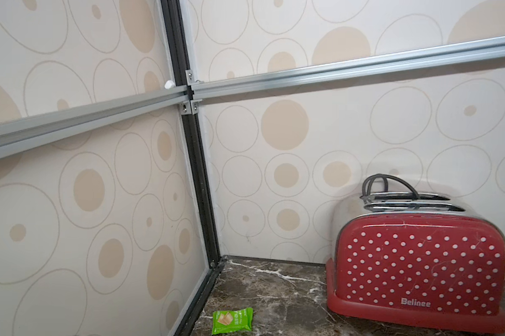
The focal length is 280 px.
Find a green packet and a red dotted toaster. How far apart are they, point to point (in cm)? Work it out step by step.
Green packet: at (226, 320), depth ≈ 55.7 cm
Red dotted toaster: at (415, 268), depth ≈ 46.6 cm
Gap in the image plane ≈ 33.7 cm
Depth gap = 55.7 − 46.6 = 9.1 cm
Distance = √(gap in the image plane² + depth gap²) = √(33.7² + 9.1²) = 34.9 cm
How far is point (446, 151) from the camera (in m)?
0.55
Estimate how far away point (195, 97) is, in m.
0.64
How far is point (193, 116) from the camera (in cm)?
66.0
